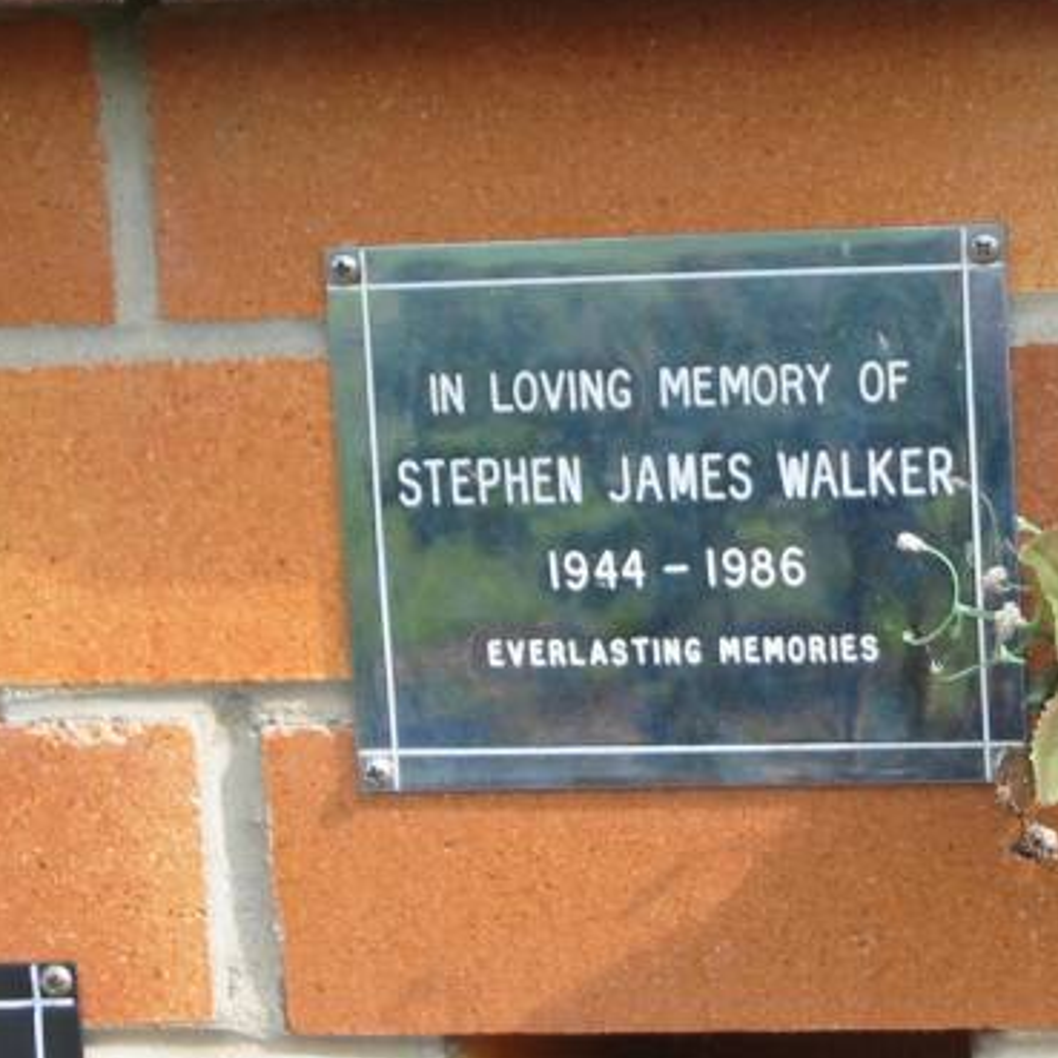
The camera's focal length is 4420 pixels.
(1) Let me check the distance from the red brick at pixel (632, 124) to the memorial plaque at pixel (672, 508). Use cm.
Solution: 9.2 cm
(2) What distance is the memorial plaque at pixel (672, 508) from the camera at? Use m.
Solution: 1.062 m
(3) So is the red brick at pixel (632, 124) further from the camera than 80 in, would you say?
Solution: no
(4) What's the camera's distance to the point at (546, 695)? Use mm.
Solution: 1075 mm
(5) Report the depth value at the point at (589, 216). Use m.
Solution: 1.058 m
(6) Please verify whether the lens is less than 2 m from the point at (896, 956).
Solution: yes
